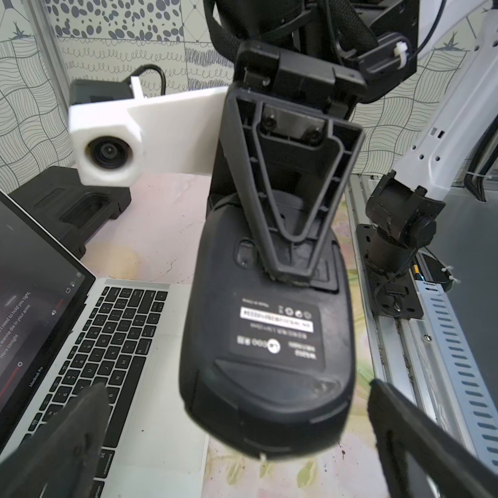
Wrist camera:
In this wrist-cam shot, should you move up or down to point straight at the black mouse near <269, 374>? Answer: up
